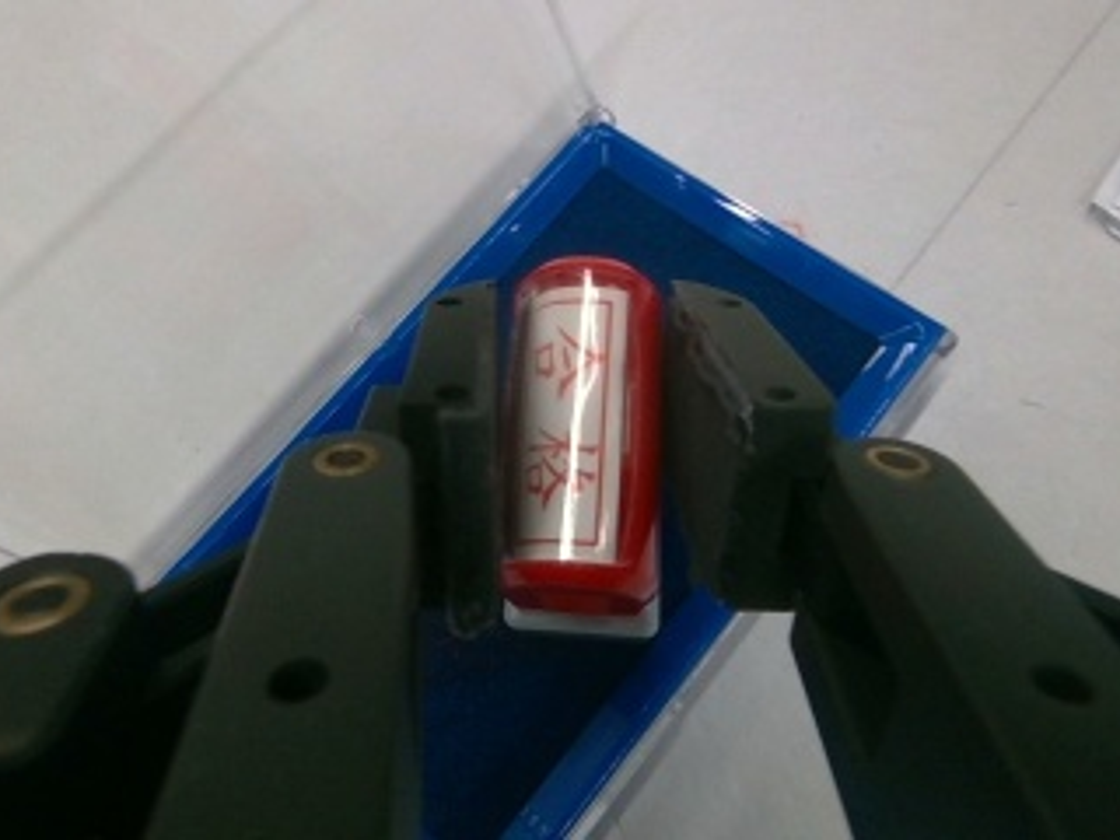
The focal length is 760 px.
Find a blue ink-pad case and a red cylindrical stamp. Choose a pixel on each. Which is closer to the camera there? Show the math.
Blue ink-pad case: pixel (820, 323), depth ≈ 14.2 cm
Red cylindrical stamp: pixel (579, 435), depth ≈ 10.0 cm
Compare the depths: 10.0 < 14.2
Closer: red cylindrical stamp
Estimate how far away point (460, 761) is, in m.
0.125
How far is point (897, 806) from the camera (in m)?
0.061
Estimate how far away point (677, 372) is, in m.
0.104
